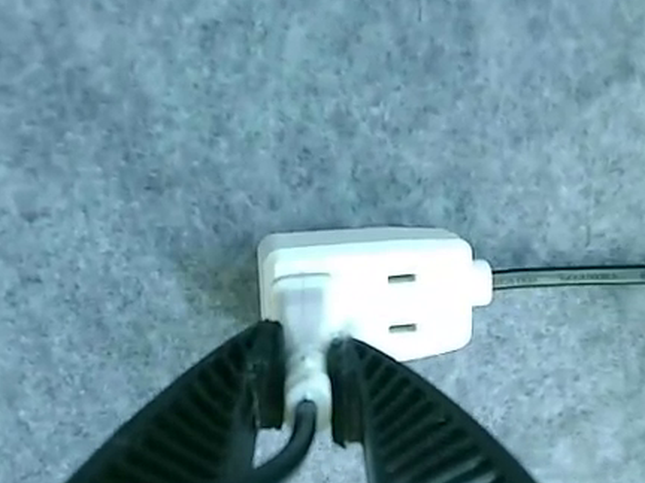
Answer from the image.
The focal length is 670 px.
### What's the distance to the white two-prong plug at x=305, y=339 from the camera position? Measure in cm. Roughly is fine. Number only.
13

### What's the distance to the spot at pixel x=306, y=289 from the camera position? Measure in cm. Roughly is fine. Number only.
14

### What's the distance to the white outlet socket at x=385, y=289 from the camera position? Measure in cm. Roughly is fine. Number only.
15

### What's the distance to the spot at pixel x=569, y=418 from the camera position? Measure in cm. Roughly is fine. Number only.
20

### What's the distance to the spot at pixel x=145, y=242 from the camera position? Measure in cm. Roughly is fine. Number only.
17

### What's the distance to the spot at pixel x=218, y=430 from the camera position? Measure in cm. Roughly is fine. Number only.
10

